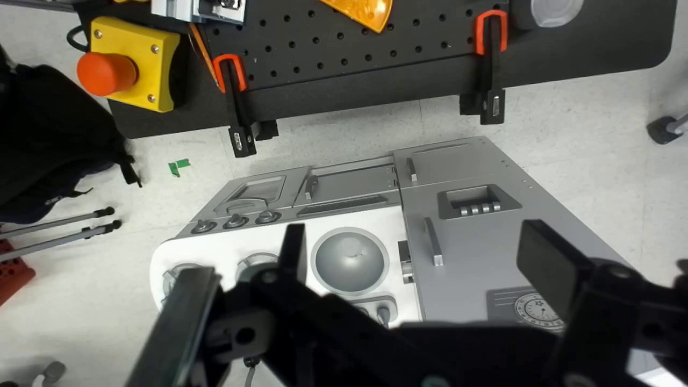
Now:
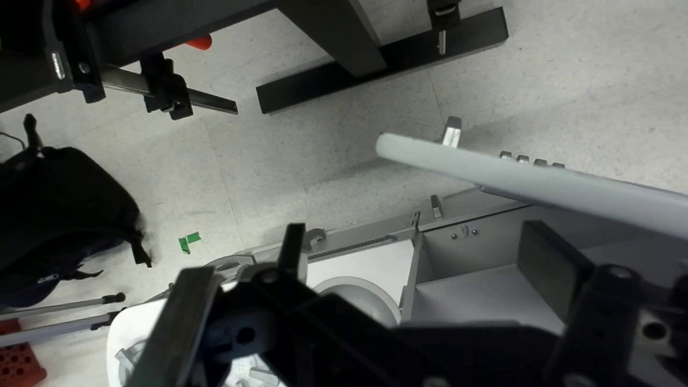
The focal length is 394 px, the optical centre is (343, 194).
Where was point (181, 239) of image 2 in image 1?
[171, 164]
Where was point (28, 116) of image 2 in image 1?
out of view
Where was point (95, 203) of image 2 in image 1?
[85, 128]
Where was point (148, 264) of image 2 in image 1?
[138, 184]
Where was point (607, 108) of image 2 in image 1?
[543, 90]
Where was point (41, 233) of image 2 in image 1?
[46, 161]
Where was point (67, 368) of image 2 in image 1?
[58, 269]
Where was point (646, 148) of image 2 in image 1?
[564, 124]
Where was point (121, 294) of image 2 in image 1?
[111, 208]
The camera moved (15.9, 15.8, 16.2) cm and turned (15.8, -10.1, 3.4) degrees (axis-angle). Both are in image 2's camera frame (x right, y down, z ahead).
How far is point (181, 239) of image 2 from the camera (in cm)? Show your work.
Match in image 1: (171, 164)
Lens distortion: small
Corrected for the turn = (171, 164) rotated by (-15.8, 10.1, -3.4) degrees = (248, 281)
Parallax in x = 248 - 181 = 67 px
Pixels from centre = 248 - 343 = -95 px
Depth = (focal length * move right - pixels from centre * move ahead) / parallax = (394 * 15.9 - (-95) * 16.2) / 67 = (6264.6 - (-1539)) / 67 = 7803.6 / 67 = 116.5 cm
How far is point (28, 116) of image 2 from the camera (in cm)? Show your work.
Match in image 1: out of view, so can't triangulate
Estimated depth: about 121.7 cm
